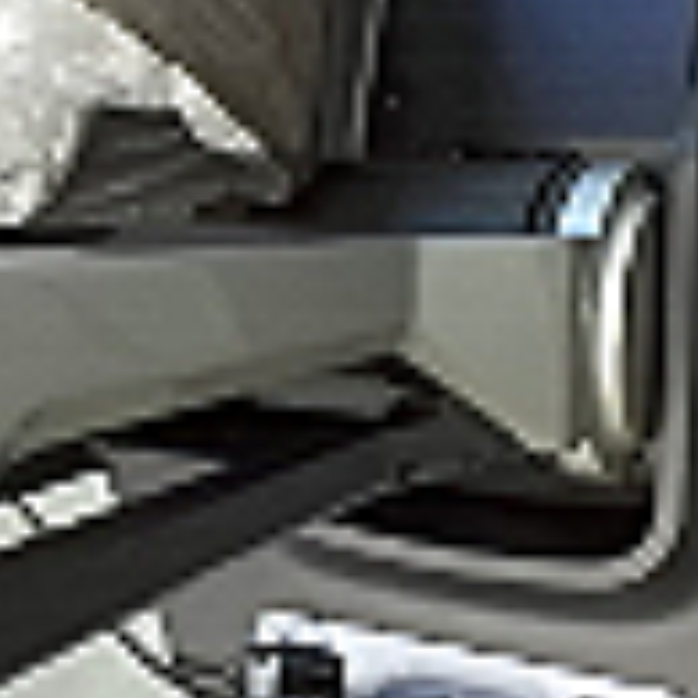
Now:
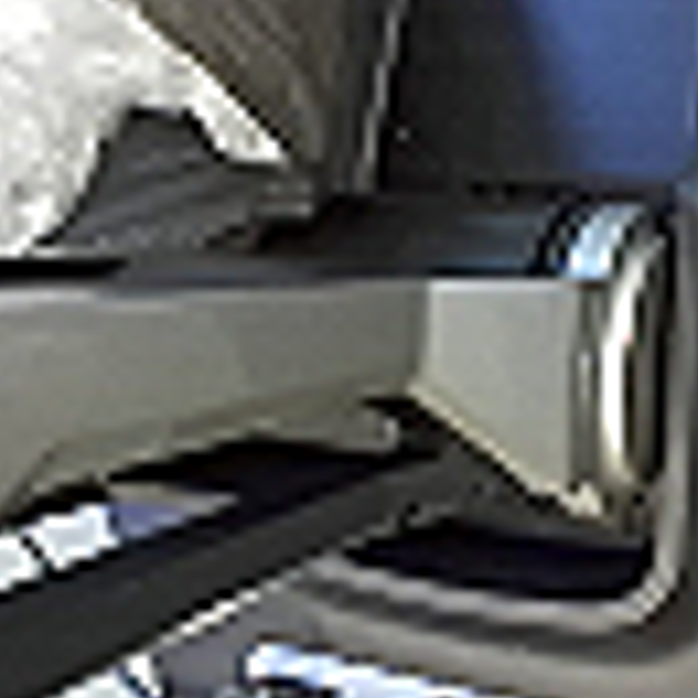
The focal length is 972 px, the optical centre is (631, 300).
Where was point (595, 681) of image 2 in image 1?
[601, 639]
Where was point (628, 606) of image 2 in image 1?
[629, 563]
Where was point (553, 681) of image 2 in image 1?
[557, 639]
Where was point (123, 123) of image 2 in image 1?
[103, 111]
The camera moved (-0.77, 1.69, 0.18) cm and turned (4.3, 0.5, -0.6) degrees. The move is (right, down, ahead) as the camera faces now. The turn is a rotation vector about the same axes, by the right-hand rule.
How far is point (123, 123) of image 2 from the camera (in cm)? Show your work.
Match in image 1: (103, 111)
Lens distortion: small
With the camera's turn undone = (103, 111) rotated by (-4.3, -0.5, 0.6) degrees = (100, 180)
Parallax in y = 180 - 123 = 57 px
Pixels from centre = 180 - 300 = -120 px
Depth = (focal length · move down - pixels from centre · move ahead) / parallax = (972 · 1.69 - (-120) · 0.18) / 57 = (1642.68 - (-21.6)) / 57 = 1664.28 / 57 = 29.2 cm
